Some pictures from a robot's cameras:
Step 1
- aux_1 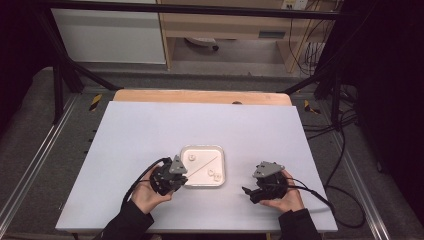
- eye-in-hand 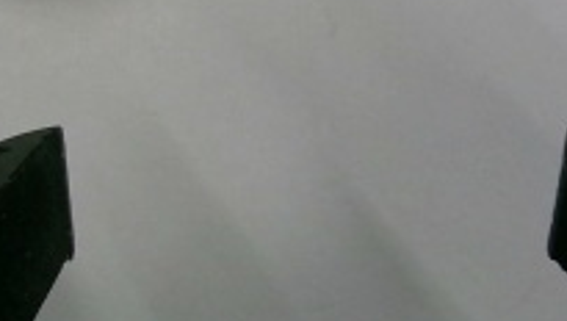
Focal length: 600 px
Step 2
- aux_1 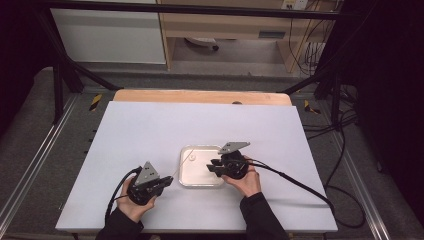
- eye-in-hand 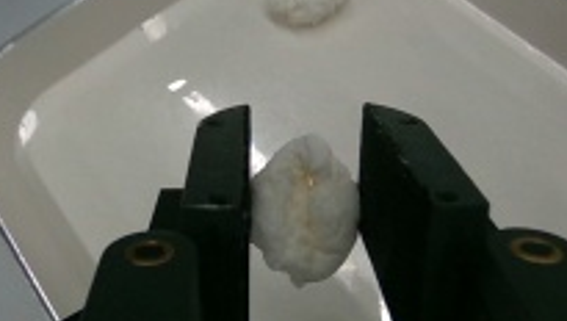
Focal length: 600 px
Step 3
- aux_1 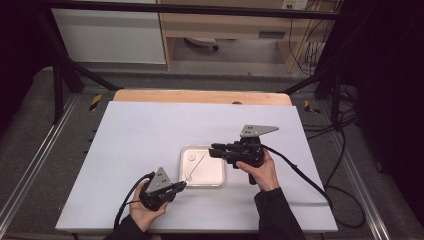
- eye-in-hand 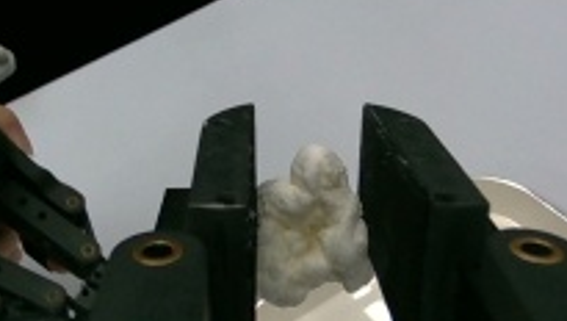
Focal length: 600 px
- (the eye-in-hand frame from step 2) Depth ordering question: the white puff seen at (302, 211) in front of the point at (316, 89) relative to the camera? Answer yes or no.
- yes
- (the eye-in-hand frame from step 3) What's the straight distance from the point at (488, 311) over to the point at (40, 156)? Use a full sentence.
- The segment joining the point at (488, 311) and the point at (40, 156) has a length of 42.9 centimetres.
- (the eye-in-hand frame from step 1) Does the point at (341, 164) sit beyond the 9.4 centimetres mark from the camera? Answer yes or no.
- yes
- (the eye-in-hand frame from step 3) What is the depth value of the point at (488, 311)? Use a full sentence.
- The estimated depth of the point at (488, 311) from the camera is 6.8 centimetres.
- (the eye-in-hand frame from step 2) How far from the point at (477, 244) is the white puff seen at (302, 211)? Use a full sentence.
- The real-world distance between the white puff seen at (302, 211) and the point at (477, 244) is approximately 2.9 centimetres.
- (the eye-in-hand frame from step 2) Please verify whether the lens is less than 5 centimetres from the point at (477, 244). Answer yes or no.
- no
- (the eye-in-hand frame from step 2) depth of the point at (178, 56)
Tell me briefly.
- The point at (178, 56) sits 18.1 centimetres from the camera.
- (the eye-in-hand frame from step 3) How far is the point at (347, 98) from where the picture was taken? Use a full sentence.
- The z-distance from the camera to the point at (347, 98) is 38.9 centimetres.
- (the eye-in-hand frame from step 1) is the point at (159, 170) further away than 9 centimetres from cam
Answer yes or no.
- yes
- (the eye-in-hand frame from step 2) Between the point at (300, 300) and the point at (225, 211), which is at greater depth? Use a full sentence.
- Of the point at (300, 300) and the point at (225, 211), the more distant from the viewpoint is the point at (300, 300).
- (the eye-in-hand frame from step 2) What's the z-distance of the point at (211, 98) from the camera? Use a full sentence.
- The range from the camera to the point at (211, 98) is 17.3 centimetres.
